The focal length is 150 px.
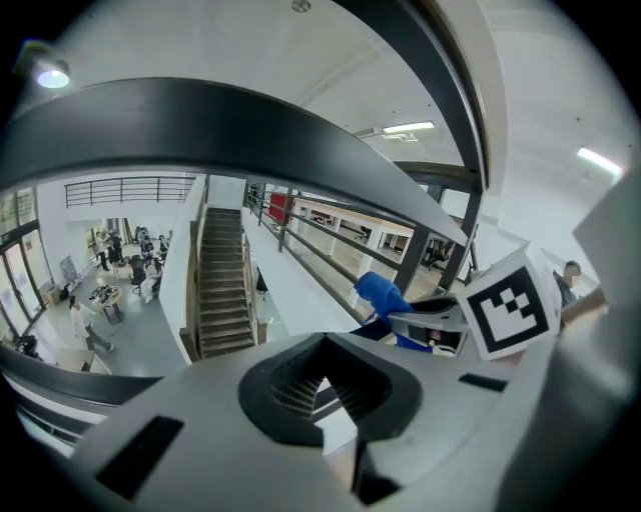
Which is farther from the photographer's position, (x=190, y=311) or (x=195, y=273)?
(x=195, y=273)

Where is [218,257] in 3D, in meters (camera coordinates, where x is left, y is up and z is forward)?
(2.936, -0.016, 3.786)

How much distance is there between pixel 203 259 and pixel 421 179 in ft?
15.590

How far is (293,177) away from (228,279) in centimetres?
433.4

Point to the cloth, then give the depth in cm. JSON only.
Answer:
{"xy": [382, 296], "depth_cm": 22.1}

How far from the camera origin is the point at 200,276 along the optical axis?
326.3 cm

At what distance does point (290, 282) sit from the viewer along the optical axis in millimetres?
1304

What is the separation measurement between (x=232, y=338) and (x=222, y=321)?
0.467 metres

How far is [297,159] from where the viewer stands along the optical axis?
0.463 feet

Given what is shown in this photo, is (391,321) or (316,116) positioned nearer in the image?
(316,116)

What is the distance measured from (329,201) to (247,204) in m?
5.253

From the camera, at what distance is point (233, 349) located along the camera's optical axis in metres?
2.829

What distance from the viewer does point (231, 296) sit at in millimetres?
3458

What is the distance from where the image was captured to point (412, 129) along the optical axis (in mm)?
2347

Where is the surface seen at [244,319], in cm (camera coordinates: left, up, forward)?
(191.1, -154.4, 332.0)

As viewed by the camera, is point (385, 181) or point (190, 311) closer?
point (385, 181)

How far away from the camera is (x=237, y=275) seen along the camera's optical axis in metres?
3.816

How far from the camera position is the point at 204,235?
3.853 meters
